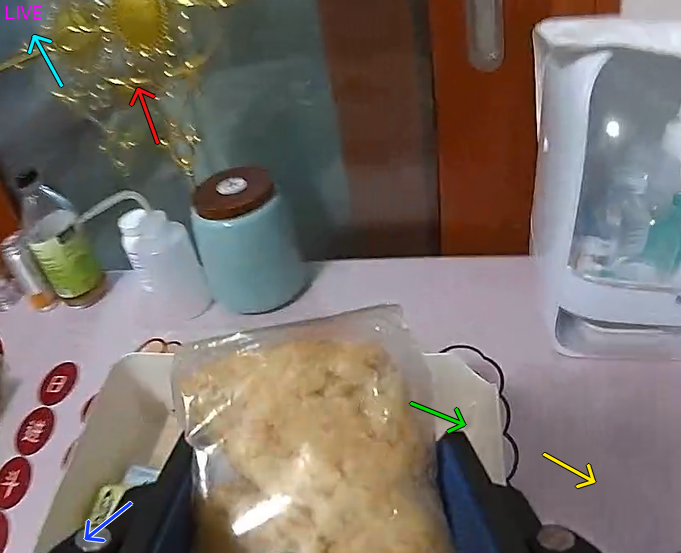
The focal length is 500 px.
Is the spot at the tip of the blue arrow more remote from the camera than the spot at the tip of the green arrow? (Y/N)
N.
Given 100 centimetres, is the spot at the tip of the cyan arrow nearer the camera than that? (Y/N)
Y.
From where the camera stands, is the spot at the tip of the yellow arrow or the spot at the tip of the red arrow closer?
The spot at the tip of the yellow arrow.
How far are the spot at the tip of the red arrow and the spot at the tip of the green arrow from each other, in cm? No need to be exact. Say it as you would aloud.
Forty-nine centimetres.
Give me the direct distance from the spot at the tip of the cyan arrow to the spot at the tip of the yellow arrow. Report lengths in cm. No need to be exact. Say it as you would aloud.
Seventy-five centimetres.
